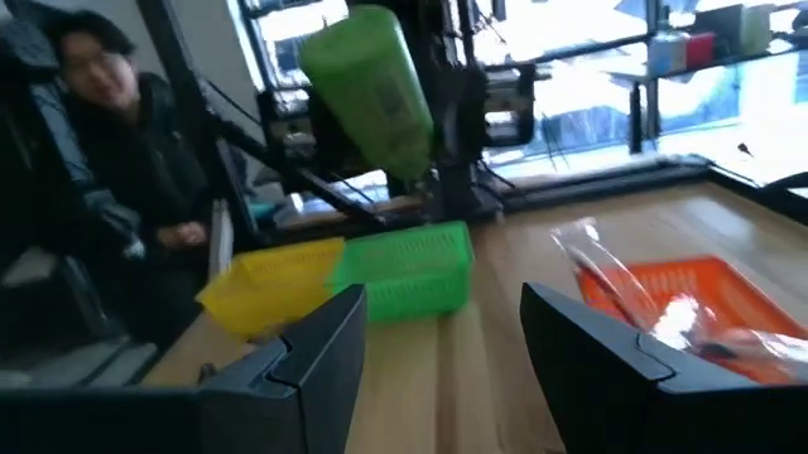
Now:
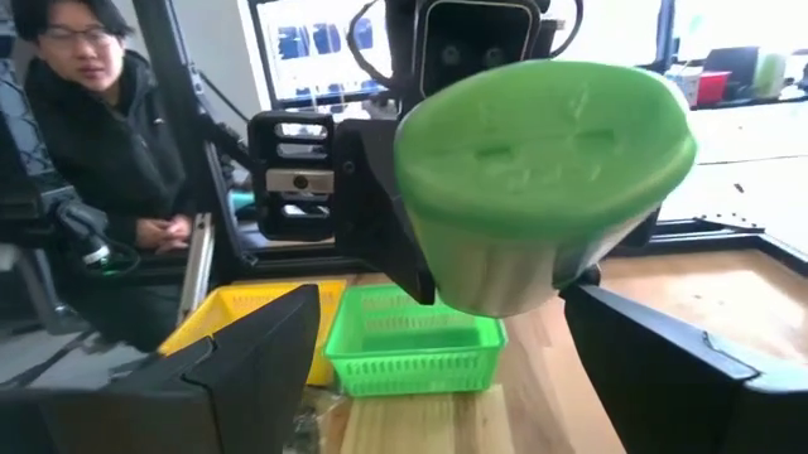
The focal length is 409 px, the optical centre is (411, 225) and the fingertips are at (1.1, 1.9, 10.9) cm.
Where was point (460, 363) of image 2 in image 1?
[438, 284]
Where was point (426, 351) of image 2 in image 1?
[410, 277]
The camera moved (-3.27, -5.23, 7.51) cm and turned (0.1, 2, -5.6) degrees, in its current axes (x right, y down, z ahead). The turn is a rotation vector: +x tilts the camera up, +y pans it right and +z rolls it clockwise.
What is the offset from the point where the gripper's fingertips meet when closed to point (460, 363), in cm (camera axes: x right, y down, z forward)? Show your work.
In image 1: (438, 284)
Lens distortion: small
With the camera's turn undone = (438, 284) rotated by (-0.1, -2, 5.6) degrees = (418, 286)
Disparity in y = 286 - 363 = -77 px
Pixels from centre = 286 - 225 = 61 px
Depth = (focal length * move down - pixels from centre * move ahead) / disparity = (409 * (-5.23) - 61 * 7.51) / (-77) = (-2139.07 - 458.11) / (-77) = -2597.18 / (-77) = 33.7 cm
Right of the camera = (x - centre x) * depth / focal length = (460 - 411) * 33.7 / 409 = 4.0 cm
Down from the camera = (y - centre y) * depth / focal length = (363 - 225) * 33.7 / 409 = 11.4 cm
Offset = (right, down, depth) - fingertips = (4.0, 11.4, 33.7) - (1.1, 1.9, 10.9) = (2.9, 9.5, 22.8) cm
Between the fingers? no
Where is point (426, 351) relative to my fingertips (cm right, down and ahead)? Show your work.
In image 1: (410, 277)
Lens distortion: small
With the camera's turn undone = (410, 277) rotated by (-0.1, -2, 5.6) degrees = (391, 277)
Disparity in y = 277 - 351 = -74 px
Pixels from centre = 277 - 225 = 52 px
Depth = (focal length * move down - pixels from centre * move ahead) / disparity = (409 * (-5.23) - 52 * 7.51) / (-74) = (-2139.07 - 390.52) / (-74) = -2529.59 / (-74) = 34.2 cm
Right of the camera = (x - centre x) * depth / focal length = (426 - 411) * 34.2 / 409 = 1.3 cm
Down from the camera = (y - centre y) * depth / focal length = (351 - 225) * 34.2 / 409 = 10.5 cm
Offset = (right, down, depth) - fingertips = (1.3, 10.5, 34.2) - (1.1, 1.9, 10.9) = (0.2, 8.6, 23.3) cm
Between the fingers? no
